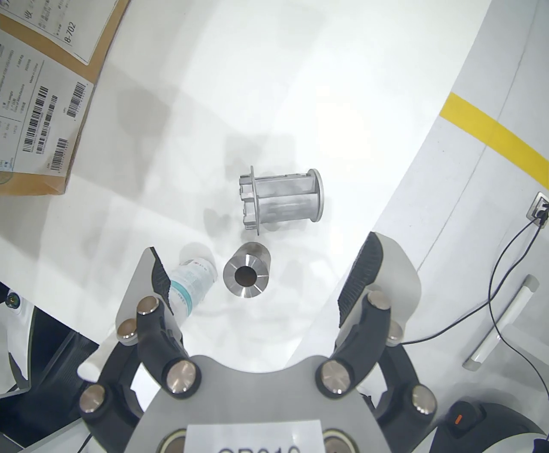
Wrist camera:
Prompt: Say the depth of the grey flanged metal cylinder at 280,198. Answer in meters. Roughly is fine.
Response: 0.15 m.

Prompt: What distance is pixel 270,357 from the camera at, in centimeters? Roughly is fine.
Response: 24 cm.

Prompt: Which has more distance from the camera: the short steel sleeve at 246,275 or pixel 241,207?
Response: Pixel 241,207.

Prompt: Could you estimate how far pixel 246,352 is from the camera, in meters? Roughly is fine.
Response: 0.24 m.

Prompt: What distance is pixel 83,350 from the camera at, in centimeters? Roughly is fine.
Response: 61 cm.

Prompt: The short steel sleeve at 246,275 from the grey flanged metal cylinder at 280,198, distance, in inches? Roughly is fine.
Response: 3 in.

